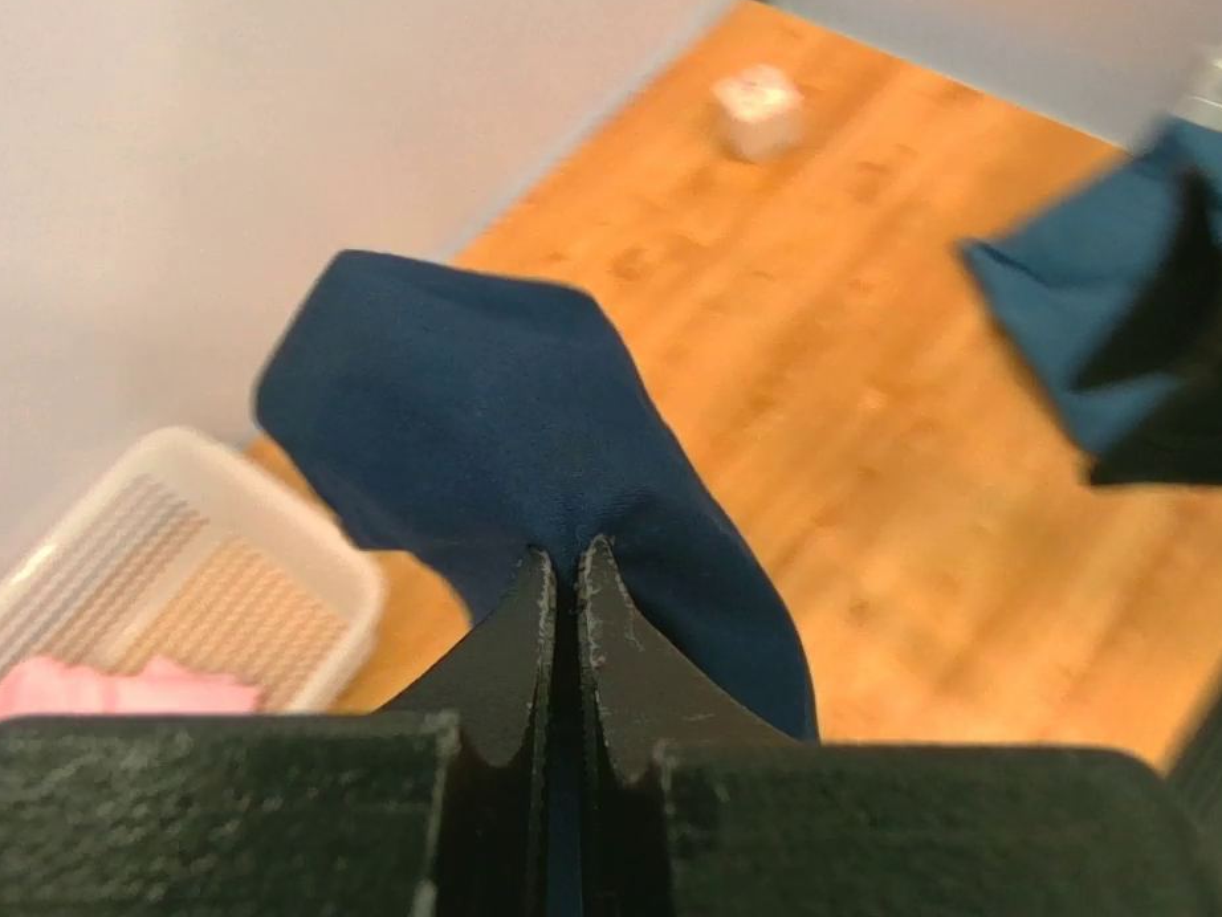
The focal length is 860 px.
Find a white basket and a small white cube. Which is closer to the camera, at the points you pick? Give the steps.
White basket: pixel (192, 567), depth ≈ 72.9 cm
Small white cube: pixel (757, 97), depth ≈ 82.4 cm
Compare the depths: 72.9 < 82.4
Closer to the camera: white basket
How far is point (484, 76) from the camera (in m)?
0.757
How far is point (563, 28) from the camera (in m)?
0.795
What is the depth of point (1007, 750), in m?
0.033
